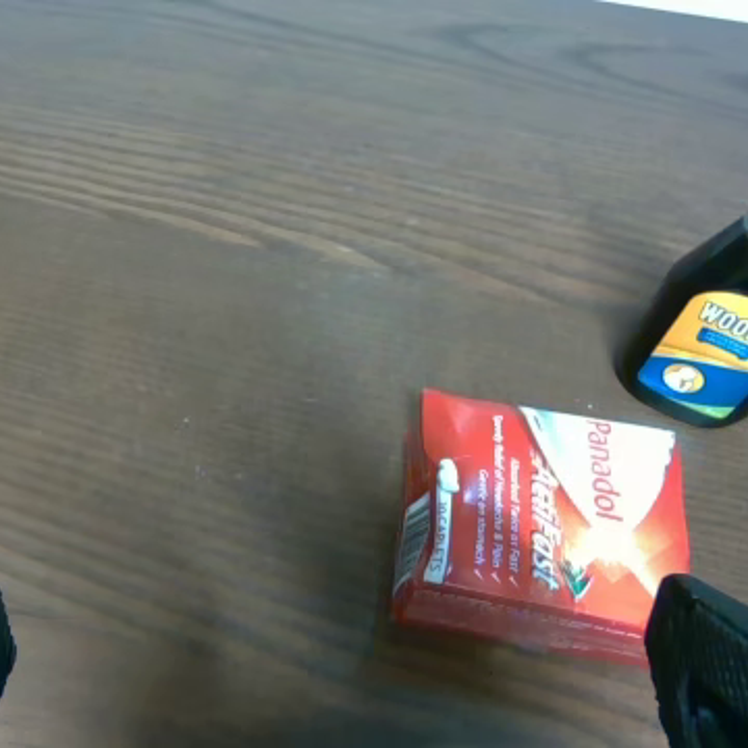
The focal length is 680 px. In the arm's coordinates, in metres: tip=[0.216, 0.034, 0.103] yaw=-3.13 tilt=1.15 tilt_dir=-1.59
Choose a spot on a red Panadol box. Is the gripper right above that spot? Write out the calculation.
Red Panadol box: at (541, 547)
Where the gripper would land: below the image
Gap right in the image ~ 0.073 m
Gap up in the image ~ 0.050 m
Image right, in the arm's axes = (cos(yaw), sin(yaw)) = (cos(-3.13), sin(-3.13)) = (-1.000, -0.012)
Image up, in the arm's axes = (-sin(yaw), cos(yaw)) = (0.012, -1.000)
Move = gap right * image right + gap up * image up = 0.073 * (-1.000, -0.012) + 0.050 * (0.012, -1.000) = (-0.072, -0.051) m
Goal = tip + move = (0.216, 0.034) + (-0.072, -0.051) = (0.144, -0.017) m
Length of the move = sqrt((-0.072)**2 + (-0.051)**2) = 0.088 m
Lined up (within 0.02 m)? 0.088 >= 0.02, so no
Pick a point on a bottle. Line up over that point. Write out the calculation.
Bottle: at (738, 318)
Where the gripper would land: below the image
Gap right in the image ~ 0.145 m
Gap up in the image ~ 0.120 m
Image right, in the arm's axes = (cos(yaw), sin(yaw)) = (cos(-3.13), sin(-3.13)) = (-1.000, -0.012)
Image up, in the arm's axes = (-sin(yaw), cos(yaw)) = (0.012, -1.000)
Move = gap right * image right + gap up * image up = 0.145 * (-1.000, -0.012) + 0.120 * (0.012, -1.000) = (-0.144, -0.122) m
Goal = tip + move = (0.216, 0.034) + (-0.144, -0.122) = (0.072, -0.088) m
Length of the move = sqrt((-0.144)**2 + (-0.122)**2) = 0.189 m
Lined up already (within 0.02 m)? 0.189 >= 0.02, so no
